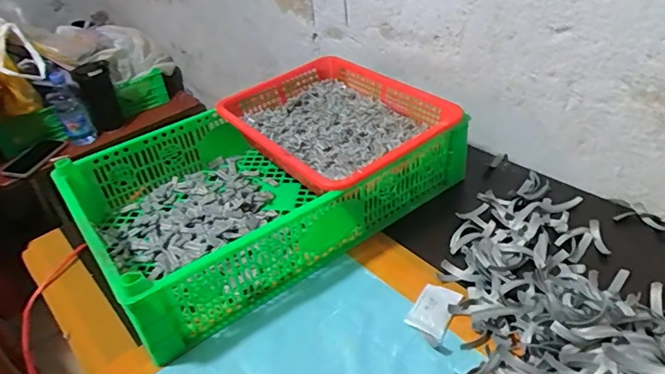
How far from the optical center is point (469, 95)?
73.2cm

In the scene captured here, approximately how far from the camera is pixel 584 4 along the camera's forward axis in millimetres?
545

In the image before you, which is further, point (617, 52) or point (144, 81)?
point (144, 81)

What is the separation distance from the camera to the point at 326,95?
0.76 meters

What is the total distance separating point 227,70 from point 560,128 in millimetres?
933

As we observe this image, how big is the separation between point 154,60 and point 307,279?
3.565 ft

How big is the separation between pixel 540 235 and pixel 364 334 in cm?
24.7

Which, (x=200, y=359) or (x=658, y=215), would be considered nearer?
(x=200, y=359)

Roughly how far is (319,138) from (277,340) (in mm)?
318

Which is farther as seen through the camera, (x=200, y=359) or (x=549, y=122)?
(x=549, y=122)

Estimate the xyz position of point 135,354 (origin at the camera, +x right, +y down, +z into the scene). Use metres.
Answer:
(-0.198, 0.169, 0.481)

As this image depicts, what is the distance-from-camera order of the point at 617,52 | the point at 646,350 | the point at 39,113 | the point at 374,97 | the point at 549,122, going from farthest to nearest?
the point at 39,113 → the point at 374,97 → the point at 549,122 → the point at 617,52 → the point at 646,350

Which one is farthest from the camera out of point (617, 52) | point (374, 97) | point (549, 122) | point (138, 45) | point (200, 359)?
point (138, 45)

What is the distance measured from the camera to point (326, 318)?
1.649ft

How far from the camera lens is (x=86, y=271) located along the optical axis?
0.59 metres

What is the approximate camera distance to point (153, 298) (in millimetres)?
430

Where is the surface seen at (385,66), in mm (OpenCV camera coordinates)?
(91, -206, 819)

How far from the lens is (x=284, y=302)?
1.723 ft

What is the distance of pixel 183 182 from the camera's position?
2.262 ft

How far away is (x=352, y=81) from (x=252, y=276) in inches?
15.47

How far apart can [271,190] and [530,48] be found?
0.39 meters

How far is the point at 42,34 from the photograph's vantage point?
47.45 inches

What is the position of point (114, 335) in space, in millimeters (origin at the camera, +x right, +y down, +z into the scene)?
(-229, 156, 501)
